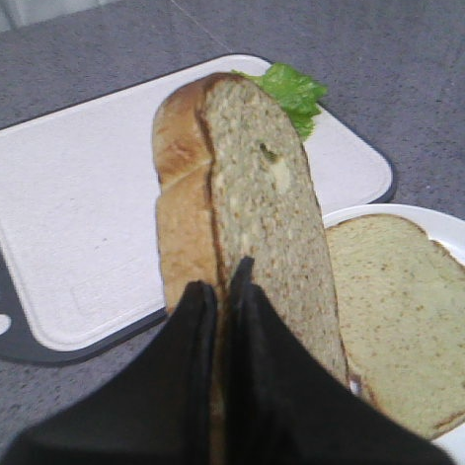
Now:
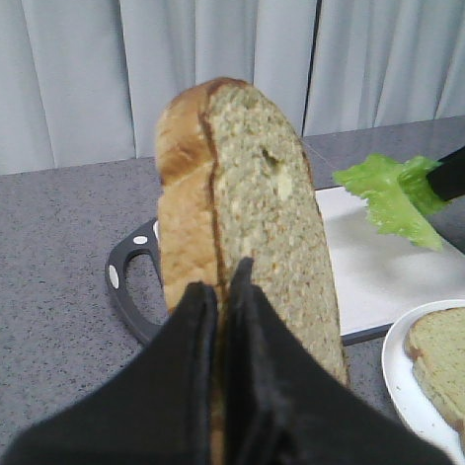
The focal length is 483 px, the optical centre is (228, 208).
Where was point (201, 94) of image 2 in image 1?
moved
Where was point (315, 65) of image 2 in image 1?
out of view
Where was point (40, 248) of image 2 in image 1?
out of view
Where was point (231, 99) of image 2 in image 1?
moved
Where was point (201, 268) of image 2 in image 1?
moved
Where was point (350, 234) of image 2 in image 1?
hidden
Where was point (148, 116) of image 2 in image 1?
out of view
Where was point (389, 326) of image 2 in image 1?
hidden
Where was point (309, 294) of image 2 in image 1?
moved
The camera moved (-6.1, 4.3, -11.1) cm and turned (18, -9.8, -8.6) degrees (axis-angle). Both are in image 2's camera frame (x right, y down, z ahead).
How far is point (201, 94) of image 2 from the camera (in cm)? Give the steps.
In image 1: it moved, so can't triangulate
Depth ≈ 14.3 cm
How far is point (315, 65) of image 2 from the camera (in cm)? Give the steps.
In image 1: out of view, so can't triangulate
Depth ≈ 75.4 cm
